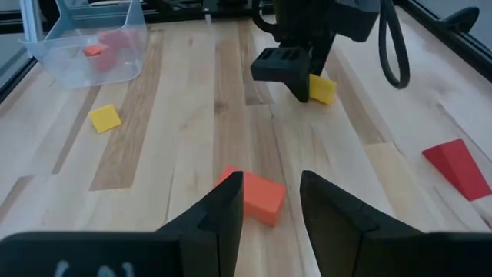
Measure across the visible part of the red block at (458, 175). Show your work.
Actual size ~ 6.0 cm
Edges: (441, 144), (472, 199)
Size in pixels = sqrt((472 - 441)**2 + (199 - 144)**2) = 63 px
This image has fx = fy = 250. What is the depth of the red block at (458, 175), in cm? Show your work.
Depth = focal length * actual size / size in pixels = 250 * 6.0 / 63 = 23.8 cm
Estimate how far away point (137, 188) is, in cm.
26.8
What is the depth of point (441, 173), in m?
0.26
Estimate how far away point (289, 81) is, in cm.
25.3
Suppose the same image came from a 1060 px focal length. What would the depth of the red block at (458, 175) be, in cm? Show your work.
Depth = focal length * actual size / size in pixels = 1060 * 6.0 / 63 = 101.0 cm
